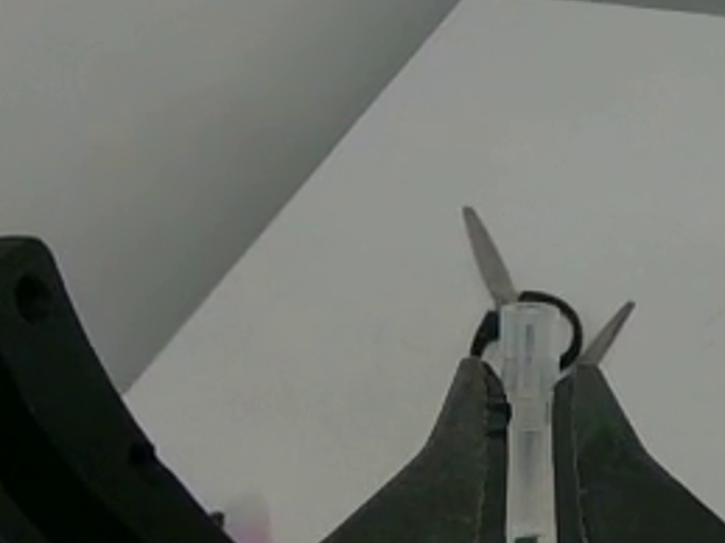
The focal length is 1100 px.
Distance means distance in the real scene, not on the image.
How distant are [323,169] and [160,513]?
2.042 feet

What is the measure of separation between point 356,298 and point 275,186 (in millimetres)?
225

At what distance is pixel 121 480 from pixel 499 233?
499mm

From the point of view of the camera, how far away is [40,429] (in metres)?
0.174

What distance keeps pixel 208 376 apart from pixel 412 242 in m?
0.152

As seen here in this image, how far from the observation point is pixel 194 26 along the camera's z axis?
81.1 cm

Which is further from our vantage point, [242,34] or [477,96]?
[242,34]

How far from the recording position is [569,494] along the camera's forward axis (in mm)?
97

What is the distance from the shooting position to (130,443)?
18.9 cm

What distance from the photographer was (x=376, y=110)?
81.3cm

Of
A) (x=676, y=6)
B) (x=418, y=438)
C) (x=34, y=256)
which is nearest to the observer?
(x=34, y=256)

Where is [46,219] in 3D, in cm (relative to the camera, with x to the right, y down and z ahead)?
(-20.8, -3.6, 78.1)

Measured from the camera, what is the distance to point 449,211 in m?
0.699

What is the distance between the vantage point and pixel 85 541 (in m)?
0.179

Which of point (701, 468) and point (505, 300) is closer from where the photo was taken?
point (701, 468)

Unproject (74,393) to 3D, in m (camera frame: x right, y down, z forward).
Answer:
(-0.044, 0.019, 0.183)

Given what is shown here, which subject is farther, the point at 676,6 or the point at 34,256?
the point at 676,6

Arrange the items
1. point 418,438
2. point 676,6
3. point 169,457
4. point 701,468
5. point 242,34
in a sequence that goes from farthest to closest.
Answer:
1. point 242,34
2. point 676,6
3. point 169,457
4. point 418,438
5. point 701,468

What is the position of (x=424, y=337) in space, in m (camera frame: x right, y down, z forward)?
(0.037, 0.037, 0.640)

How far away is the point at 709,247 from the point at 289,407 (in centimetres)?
25.9

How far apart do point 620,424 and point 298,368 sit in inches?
22.34

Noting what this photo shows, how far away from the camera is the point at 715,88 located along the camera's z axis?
0.647 m

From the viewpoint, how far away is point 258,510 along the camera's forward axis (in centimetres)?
62.2
